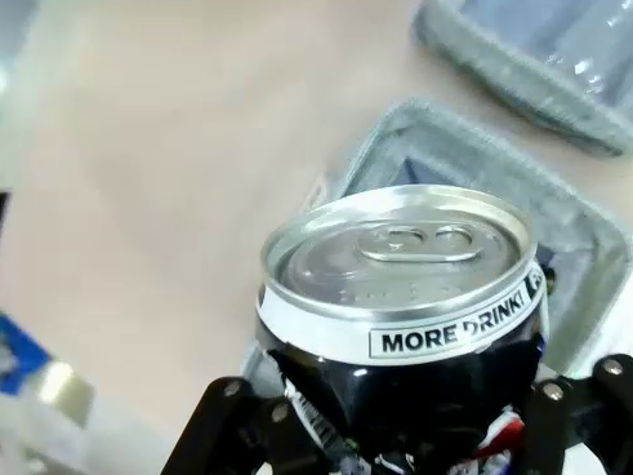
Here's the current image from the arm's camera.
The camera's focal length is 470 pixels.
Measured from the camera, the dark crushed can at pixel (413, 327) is 0.091 meters away.
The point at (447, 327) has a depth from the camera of 0.090 meters.
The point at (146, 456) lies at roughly 1.559 meters from the camera.
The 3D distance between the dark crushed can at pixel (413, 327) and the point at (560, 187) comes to 0.256 meters.
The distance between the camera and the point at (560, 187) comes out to 0.293 meters.
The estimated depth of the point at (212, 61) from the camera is 0.403 meters.
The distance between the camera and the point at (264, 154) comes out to 0.406 meters.
